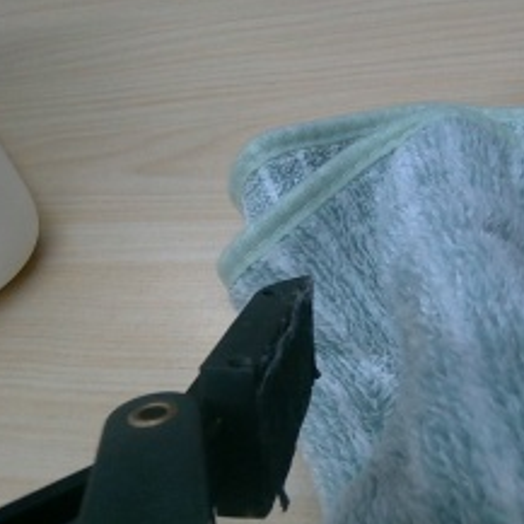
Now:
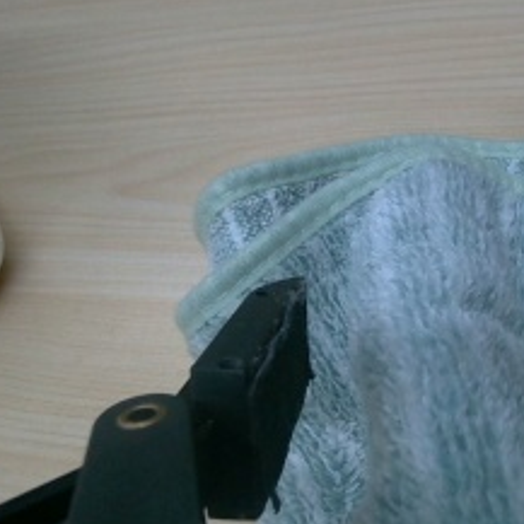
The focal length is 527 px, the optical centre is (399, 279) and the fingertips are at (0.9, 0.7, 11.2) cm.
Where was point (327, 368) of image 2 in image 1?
[359, 308]
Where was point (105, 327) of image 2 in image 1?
[135, 288]
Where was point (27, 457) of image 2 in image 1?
[70, 404]
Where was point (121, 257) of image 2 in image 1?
[147, 227]
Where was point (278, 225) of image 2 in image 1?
[311, 179]
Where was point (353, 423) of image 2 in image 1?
[386, 357]
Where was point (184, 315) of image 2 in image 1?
[227, 262]
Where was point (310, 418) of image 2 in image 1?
[346, 354]
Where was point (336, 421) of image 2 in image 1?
[370, 355]
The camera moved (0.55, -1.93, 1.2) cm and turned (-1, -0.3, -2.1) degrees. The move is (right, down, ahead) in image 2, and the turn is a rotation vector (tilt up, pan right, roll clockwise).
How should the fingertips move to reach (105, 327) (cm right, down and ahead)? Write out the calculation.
Same point in image 1: (135, 288)
Lens distortion: small
Corrected for the turn = (135, 288) rotated by (1, 0.3, 2.1) degrees = (138, 269)
Parallax in y = 269 - 327 = -58 px
Pixels from centre = 269 - 279 = -10 px
Depth = (focal length * move down - pixels from centre * move ahead) / parallax = (527 * (-1.93) - (-10) * 1.2) / (-58) = (-1017.11 - (-12)) / (-58) = -1005.11 / (-58) = 17.3 cm
Right of the camera = (x - centre x) * depth / focal length = (105 - 399) * 17.3 / 527 = -9.7 cm
Down from the camera = (y - centre y) * depth / focal length = (327 - 279) * 17.3 / 527 = 1.6 cm
From the fingertips = (right, down, depth) - fingertips = (-9.7, 1.6, 17.3) - (0.9, 0.7, 11.2) = (-10.6, 0.9, 6.1) cm
Between the fingers? no
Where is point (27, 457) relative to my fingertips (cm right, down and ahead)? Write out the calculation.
Same point in image 1: (70, 404)
Lens distortion: small
Corrected for the turn = (70, 404) rotated by (1, 0.3, 2.1) degrees = (71, 382)
Parallax in y = 382 - 457 = -75 px
Pixels from centre = 382 - 279 = 103 px
Depth = (focal length * move down - pixels from centre * move ahead) / parallax = (527 * (-1.93) - 103 * 1.2) / (-75) = (-1017.11 - 123.6) / (-75) = -1140.71 / (-75) = 15.2 cm
Right of the camera ~ -10.9 cm
Down from the camera ~ 5.2 cm
From the fingertips = (right, down, depth) - fingertips = (-10.9, 5.2, 15.2) - (0.9, 0.7, 11.2) = (-11.8, 4.5, 4.0) cm
Between the fingers? no
